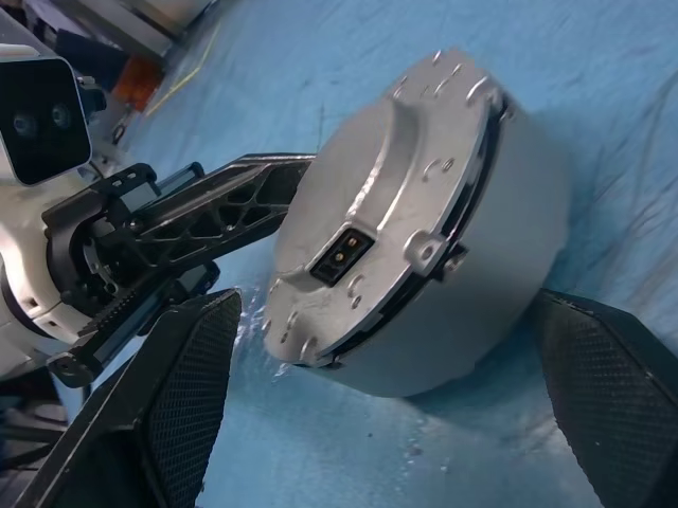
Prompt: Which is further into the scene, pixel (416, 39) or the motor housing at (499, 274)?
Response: pixel (416, 39)

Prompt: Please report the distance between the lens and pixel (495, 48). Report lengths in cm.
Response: 16.8cm

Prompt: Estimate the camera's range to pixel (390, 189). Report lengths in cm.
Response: 8.9cm

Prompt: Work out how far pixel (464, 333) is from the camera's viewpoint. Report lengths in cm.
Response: 9.2cm

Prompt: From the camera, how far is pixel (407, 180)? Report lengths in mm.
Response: 90mm

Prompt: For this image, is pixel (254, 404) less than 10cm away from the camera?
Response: no

